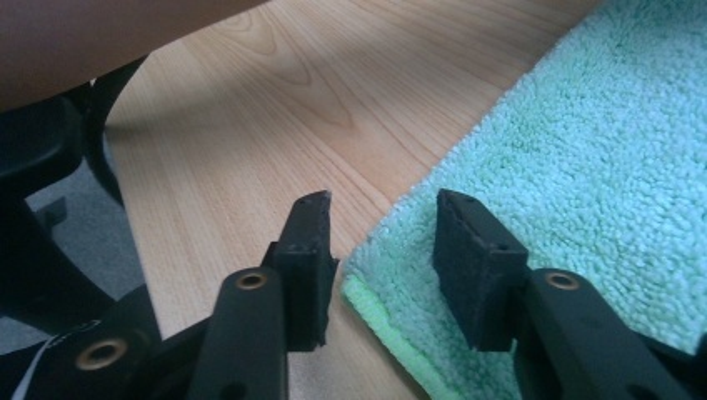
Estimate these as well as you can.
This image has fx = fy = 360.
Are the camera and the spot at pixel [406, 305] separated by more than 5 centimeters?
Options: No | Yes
Yes

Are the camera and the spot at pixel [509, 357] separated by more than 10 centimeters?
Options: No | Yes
No

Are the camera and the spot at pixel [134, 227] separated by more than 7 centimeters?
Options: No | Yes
Yes

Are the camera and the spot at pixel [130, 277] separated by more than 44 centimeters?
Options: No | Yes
Yes

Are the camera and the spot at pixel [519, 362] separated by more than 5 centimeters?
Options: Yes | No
Yes

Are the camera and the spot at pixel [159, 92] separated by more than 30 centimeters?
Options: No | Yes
No

